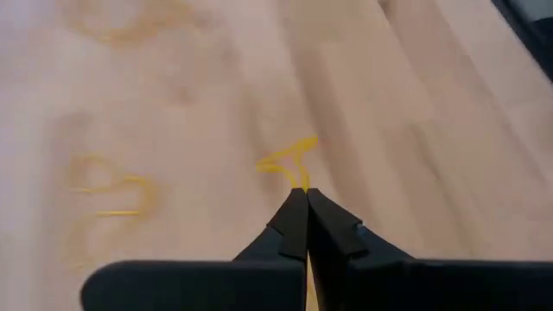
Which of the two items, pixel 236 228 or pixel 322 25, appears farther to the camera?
pixel 322 25

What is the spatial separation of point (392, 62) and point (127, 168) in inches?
9.27

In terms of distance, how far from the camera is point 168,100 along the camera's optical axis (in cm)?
24.4

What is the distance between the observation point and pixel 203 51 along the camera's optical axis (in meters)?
0.260

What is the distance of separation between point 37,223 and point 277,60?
0.233 m

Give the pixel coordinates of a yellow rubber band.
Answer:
(289, 164)

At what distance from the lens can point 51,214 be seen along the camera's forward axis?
217 mm

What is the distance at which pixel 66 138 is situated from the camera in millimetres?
241

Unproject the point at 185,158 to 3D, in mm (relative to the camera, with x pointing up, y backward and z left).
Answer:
(0, -222, 74)

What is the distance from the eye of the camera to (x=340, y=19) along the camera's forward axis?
25.7 cm

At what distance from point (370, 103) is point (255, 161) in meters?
0.102

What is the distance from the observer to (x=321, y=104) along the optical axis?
0.227m

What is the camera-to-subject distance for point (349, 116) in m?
0.221

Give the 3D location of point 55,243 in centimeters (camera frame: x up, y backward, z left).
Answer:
(-6.4, -20.8, 16.8)

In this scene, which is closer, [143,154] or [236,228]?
[236,228]

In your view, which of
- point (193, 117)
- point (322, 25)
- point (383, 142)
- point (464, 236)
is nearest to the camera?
point (464, 236)

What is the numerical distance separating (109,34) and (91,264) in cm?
21.9

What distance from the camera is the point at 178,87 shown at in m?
0.248
